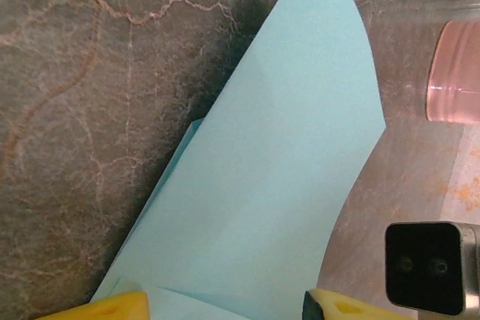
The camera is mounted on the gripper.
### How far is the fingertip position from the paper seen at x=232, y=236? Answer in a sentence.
The gap from the gripper tips to the paper seen at x=232, y=236 is around 2.6 cm.

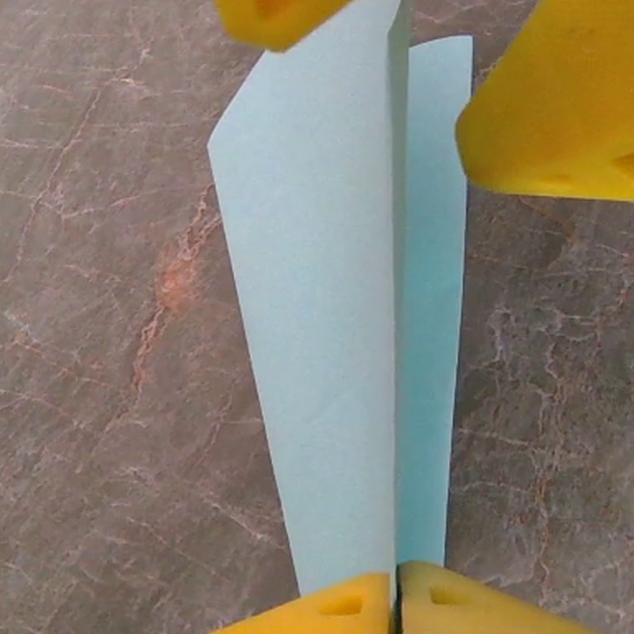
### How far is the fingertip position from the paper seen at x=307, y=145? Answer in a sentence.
The gap from the gripper tips to the paper seen at x=307, y=145 is around 13.4 cm.

